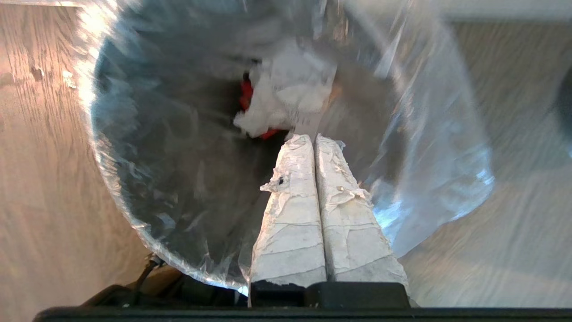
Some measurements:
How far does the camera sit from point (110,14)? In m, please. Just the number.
0.157

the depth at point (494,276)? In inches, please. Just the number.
17.8

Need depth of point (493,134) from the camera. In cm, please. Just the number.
39.2

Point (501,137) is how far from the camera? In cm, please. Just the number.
39.0

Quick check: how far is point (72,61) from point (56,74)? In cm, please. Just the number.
5.0

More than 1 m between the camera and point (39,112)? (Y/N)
N

